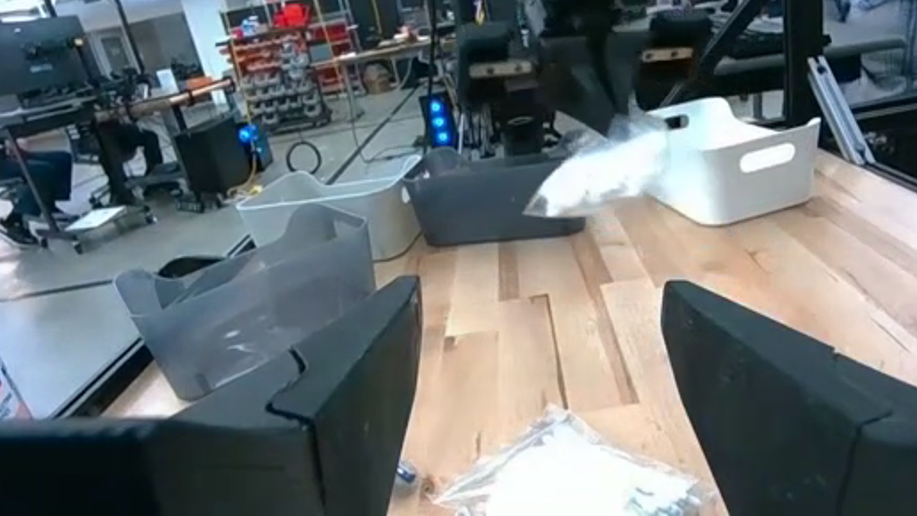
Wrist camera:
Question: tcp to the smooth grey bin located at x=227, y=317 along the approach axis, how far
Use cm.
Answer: around 25.4 centimeters

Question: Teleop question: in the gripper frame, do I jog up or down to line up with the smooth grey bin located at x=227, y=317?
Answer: down

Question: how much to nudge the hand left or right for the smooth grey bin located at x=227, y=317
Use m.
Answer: 0.196 meters to the left

